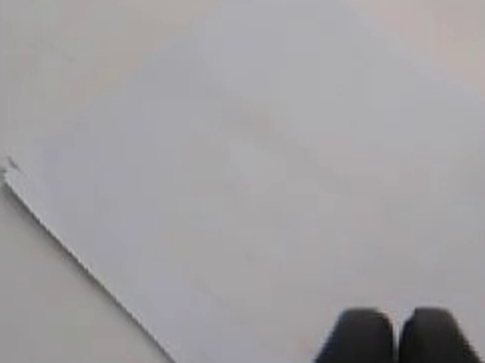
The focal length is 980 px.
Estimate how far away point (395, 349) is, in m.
0.104
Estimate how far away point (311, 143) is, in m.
0.578
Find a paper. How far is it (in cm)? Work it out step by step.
Pixel: (283, 175)
Edge pixels: (175, 361), (463, 90)
Span in pixels = √((463 − 175)² + (361 − 90)²) = 395 px
Real span ≈ 22.6 cm
Depth = focal length × real span ÷ span in pixels = 980 × 22.6 ÷ 395 = 56.1 cm
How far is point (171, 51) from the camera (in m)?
0.631
